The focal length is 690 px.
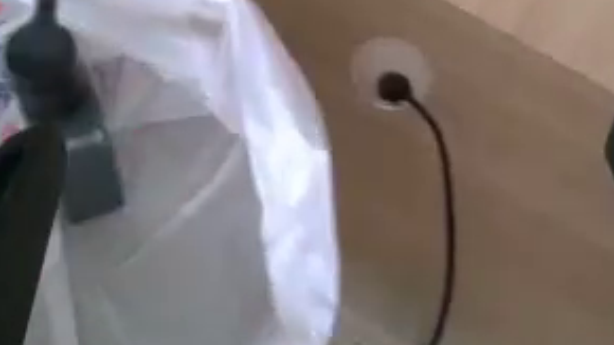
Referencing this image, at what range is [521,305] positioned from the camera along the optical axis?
0.429 meters

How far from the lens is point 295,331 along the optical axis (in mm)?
318

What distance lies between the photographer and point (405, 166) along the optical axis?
0.455 m

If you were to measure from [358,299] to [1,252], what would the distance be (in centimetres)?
33.8

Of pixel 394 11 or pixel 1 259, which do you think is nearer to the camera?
pixel 1 259

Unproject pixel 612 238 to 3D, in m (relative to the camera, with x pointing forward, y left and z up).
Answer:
(0.459, -0.199, -0.043)

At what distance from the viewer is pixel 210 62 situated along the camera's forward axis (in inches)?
13.21

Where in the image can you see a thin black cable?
(449, 221)

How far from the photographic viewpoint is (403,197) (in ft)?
1.463

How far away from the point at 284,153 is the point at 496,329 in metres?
0.183

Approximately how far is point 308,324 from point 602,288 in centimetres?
22.2

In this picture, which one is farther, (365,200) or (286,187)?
(365,200)

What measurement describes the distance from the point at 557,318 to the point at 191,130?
25.2cm

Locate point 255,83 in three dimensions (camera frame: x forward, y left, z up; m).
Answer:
(0.337, 0.026, 0.043)

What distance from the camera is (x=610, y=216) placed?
1.526ft

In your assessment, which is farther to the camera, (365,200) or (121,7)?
(365,200)

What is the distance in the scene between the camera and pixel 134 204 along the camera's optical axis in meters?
0.411

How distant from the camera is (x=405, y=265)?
427 mm
